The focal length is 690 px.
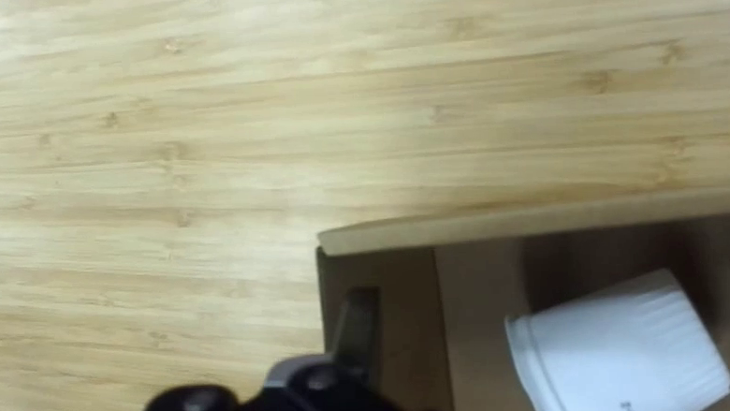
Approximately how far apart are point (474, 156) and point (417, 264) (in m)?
0.04

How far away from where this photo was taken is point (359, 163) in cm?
24.2

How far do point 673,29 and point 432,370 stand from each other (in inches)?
4.98

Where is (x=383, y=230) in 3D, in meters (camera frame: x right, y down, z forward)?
(0.004, 0.006, 0.155)

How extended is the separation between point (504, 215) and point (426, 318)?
0.09m

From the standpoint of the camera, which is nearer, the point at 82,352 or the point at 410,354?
the point at 410,354

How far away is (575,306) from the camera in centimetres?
17.5

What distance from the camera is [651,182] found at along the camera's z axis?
0.19m

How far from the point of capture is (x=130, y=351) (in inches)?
11.78

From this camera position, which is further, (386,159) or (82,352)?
(82,352)

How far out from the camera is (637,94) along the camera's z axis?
19.5 cm

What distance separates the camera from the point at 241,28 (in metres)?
0.26

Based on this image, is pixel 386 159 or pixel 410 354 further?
pixel 386 159

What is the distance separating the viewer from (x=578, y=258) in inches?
8.12

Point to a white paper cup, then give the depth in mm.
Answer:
(621, 372), 161 mm

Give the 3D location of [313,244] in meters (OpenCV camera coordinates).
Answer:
(-0.018, 0.014, 0.253)

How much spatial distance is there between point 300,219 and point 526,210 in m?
0.13

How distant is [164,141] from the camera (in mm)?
285
